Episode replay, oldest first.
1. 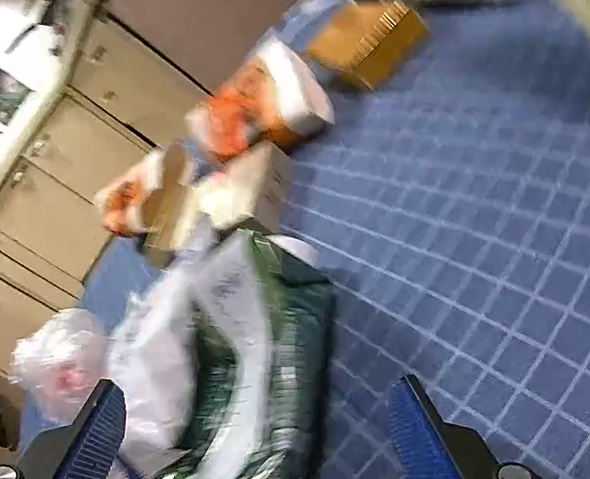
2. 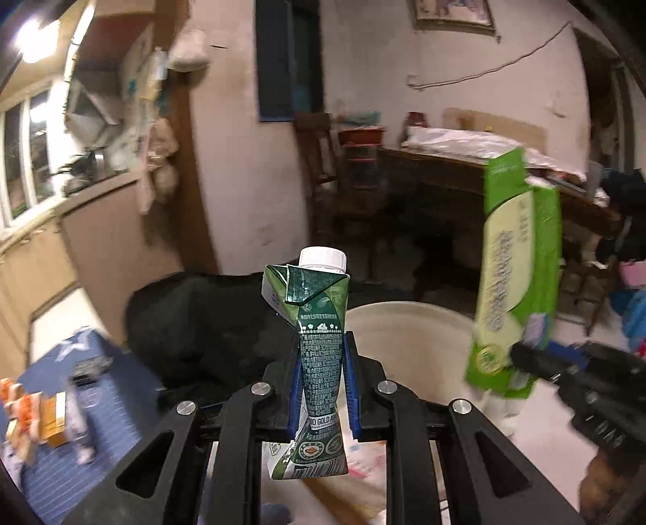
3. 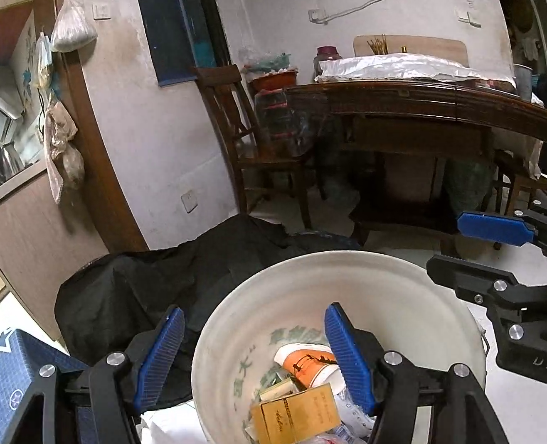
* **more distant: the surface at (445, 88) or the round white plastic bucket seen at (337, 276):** The surface at (445, 88)
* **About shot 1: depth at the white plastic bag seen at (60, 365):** 24.2 cm
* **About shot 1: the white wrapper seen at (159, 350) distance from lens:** 18.2 cm
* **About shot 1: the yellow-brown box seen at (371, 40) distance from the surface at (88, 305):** 35.7 cm
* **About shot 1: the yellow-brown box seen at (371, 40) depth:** 23.9 cm
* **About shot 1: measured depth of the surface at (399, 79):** 24.0 cm
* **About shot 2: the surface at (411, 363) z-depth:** 34.9 cm
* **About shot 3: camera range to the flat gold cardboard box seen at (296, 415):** 20.1 cm
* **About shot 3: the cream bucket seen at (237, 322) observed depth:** 24.6 cm
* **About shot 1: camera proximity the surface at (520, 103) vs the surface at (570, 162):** The surface at (570, 162)
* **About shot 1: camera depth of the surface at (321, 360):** 16.7 cm
